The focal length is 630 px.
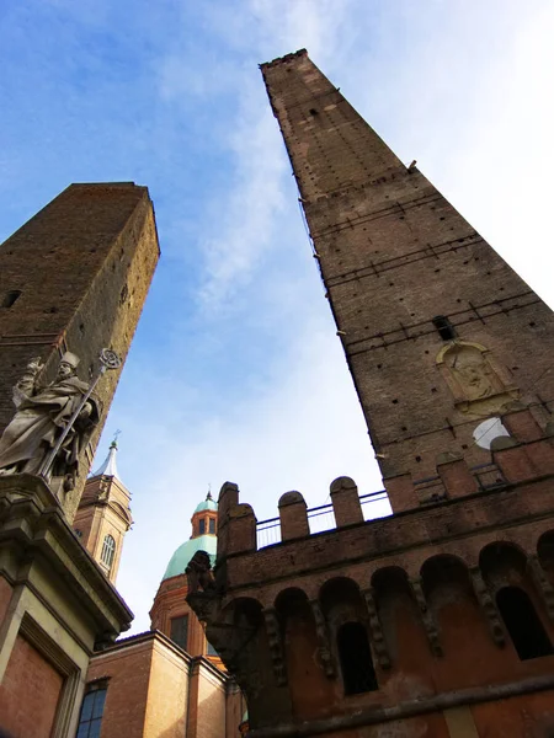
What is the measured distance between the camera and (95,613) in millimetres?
5723

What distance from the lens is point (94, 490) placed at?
33000 mm

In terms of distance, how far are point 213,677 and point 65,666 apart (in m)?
17.5

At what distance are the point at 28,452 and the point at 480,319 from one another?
397 inches

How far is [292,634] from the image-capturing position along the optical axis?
8078 millimetres

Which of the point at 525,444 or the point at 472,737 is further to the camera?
the point at 525,444

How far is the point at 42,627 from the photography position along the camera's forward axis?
5.03 meters

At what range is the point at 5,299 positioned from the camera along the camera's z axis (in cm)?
1060

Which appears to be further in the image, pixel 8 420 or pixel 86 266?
pixel 86 266

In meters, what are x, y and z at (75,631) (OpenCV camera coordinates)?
(-1.75, 2.29, 5.50)

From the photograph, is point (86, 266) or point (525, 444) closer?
point (525, 444)

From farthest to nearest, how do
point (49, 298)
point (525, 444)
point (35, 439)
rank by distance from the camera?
point (49, 298)
point (525, 444)
point (35, 439)

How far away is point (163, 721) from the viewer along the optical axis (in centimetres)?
1789

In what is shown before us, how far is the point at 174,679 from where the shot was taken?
19.3 m

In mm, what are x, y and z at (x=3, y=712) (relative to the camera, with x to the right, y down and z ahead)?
(-1930, 2424, 4453)

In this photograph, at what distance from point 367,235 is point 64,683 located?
14.6m

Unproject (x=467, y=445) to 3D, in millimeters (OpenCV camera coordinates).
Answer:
(3204, 1296, 10648)

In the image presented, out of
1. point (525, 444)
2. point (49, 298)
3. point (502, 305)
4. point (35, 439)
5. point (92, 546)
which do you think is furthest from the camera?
point (92, 546)

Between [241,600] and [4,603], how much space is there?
3.93 m

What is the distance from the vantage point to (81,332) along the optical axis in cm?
1020

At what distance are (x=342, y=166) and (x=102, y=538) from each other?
66.9 feet

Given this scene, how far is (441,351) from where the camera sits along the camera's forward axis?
1284 centimetres

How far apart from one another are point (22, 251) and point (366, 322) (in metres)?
7.44
